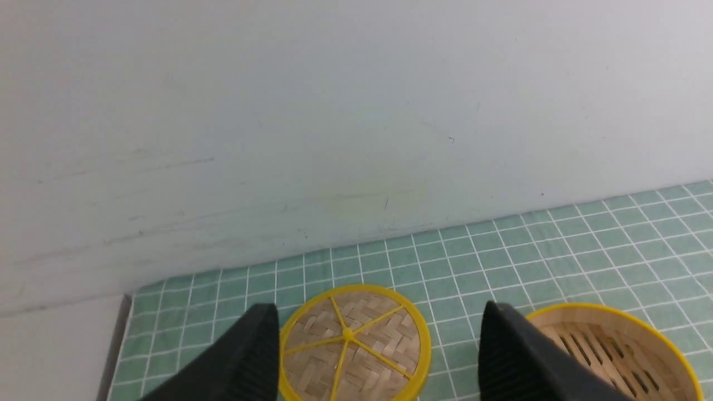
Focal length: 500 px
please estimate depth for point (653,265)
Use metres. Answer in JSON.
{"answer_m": 0.787}
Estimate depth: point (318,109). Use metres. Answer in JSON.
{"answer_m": 0.730}
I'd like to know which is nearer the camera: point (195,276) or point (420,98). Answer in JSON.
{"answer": "point (420,98)"}
